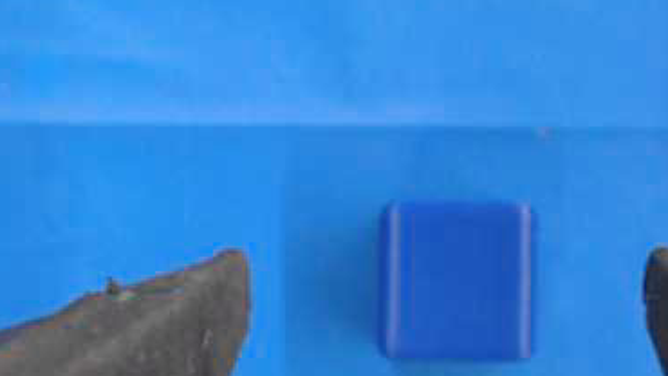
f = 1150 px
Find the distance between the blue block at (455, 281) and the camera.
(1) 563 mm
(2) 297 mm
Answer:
(2) 297 mm
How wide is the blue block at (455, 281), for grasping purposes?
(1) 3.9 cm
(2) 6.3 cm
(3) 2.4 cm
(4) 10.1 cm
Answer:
(1) 3.9 cm
